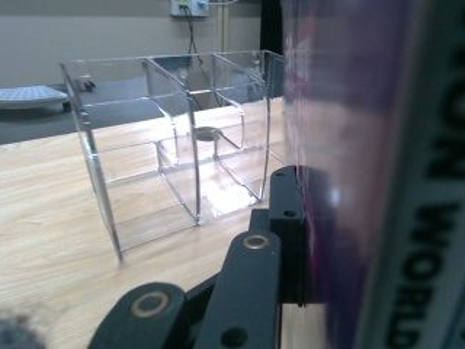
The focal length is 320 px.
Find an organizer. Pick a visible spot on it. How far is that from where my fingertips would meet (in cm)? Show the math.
Where the fingertips would meet: pixel (304, 195), depth: about 11.4 cm
Organizer: pixel (172, 112), depth: about 31.0 cm
Ahead = object depth - fingertip depth = 31.0 - 11.4 = 19.6 cm
Right of the fingertips: about -11.3 cm
Down from the fingertips: about -6.8 cm
Distance = sqrt(ahead^2 + right^2 + down^2) = sqrt(19.6^2 + (-11.3)^2 + (-6.8)^2) = 23.6 cm
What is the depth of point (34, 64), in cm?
119.8
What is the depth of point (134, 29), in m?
1.334
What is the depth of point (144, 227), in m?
0.324
